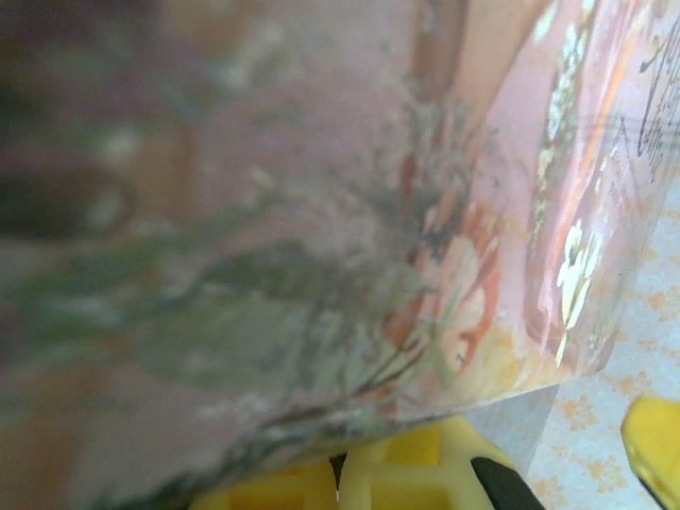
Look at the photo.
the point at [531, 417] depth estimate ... 56.4 cm
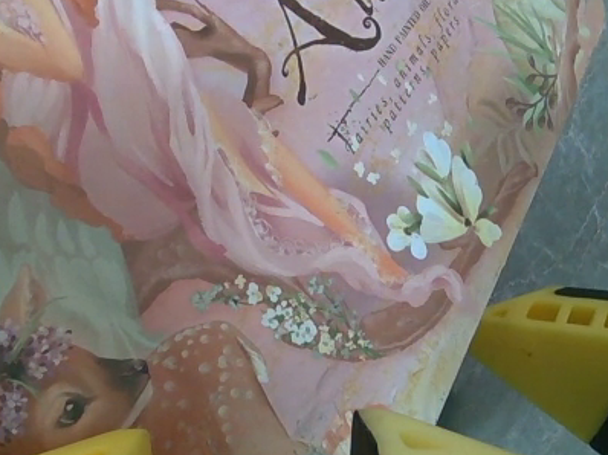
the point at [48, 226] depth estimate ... 9.3 cm
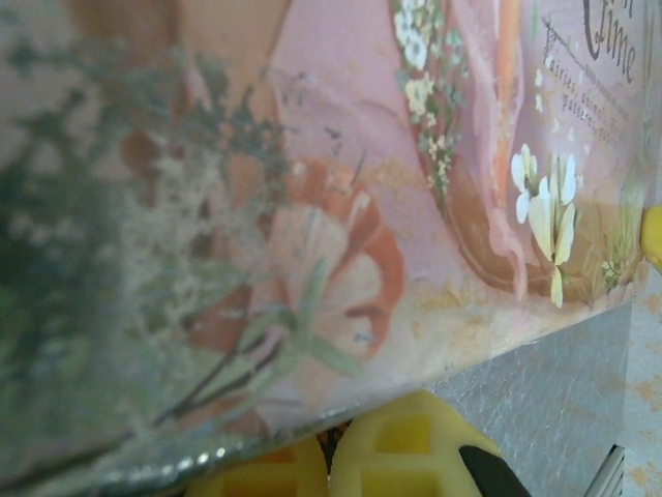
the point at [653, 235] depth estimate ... 15.2 cm
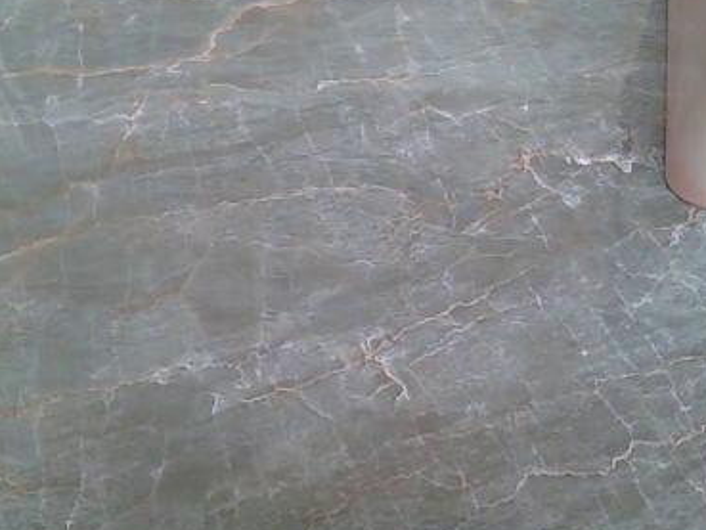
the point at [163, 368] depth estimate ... 20.2 cm
